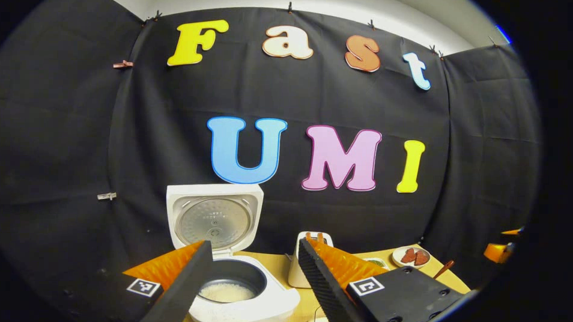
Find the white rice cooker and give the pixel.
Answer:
(241, 310)

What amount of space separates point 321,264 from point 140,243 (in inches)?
40.37

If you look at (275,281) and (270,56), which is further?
(270,56)

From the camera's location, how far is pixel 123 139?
0.654m

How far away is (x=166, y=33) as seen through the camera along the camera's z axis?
657mm

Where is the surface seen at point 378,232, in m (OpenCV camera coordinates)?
(0.455, 0.386, 0.793)

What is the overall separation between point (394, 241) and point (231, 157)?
939 millimetres

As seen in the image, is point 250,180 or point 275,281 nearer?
point 275,281

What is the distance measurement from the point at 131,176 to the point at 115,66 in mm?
644

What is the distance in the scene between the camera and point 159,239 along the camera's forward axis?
722 millimetres

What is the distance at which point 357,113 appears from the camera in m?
0.807

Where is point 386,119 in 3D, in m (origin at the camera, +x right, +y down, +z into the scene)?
(0.481, -0.212, 0.802)

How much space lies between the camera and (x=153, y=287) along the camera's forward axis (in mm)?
55

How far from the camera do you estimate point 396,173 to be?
2.612 feet

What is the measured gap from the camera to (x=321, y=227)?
2.666 ft

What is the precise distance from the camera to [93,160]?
514 mm

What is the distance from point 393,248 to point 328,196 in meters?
0.519
